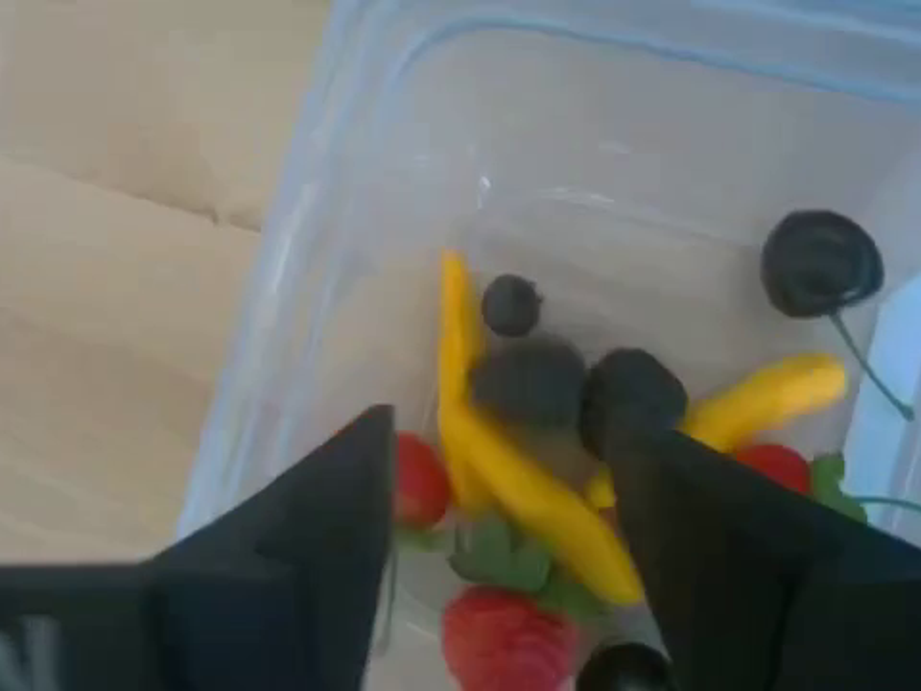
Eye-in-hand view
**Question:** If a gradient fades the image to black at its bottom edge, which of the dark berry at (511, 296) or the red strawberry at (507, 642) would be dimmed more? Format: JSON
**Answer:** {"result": "the red strawberry"}

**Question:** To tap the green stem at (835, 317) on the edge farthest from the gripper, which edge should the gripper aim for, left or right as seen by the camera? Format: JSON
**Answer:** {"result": "right"}

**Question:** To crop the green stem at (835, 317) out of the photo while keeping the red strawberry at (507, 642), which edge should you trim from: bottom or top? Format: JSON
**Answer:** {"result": "top"}

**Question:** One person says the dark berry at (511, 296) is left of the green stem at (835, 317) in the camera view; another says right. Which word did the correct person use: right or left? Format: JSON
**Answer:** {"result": "left"}

